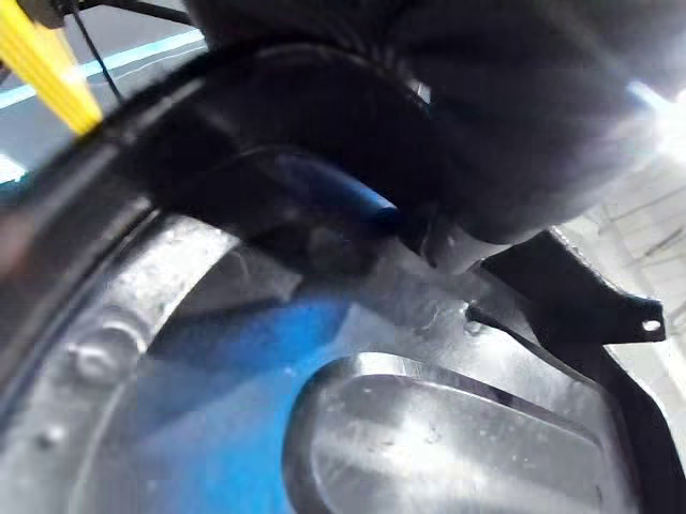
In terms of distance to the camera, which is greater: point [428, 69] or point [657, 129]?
point [657, 129]

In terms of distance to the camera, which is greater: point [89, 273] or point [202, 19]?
point [89, 273]

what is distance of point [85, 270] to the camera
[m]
0.110 m

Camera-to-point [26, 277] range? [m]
0.093 m

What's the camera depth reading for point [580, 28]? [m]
0.081 m

